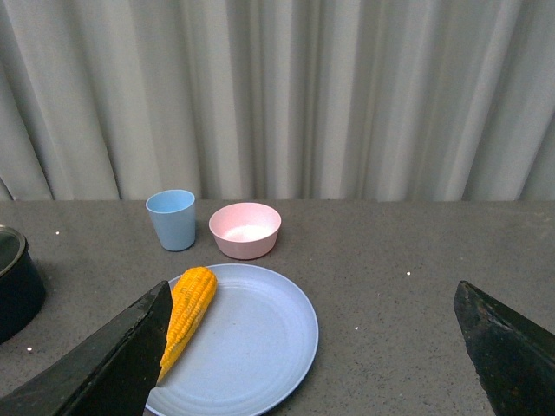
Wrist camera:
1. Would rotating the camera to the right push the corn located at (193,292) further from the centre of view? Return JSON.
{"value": "yes"}
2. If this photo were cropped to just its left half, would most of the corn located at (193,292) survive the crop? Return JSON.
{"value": "yes"}
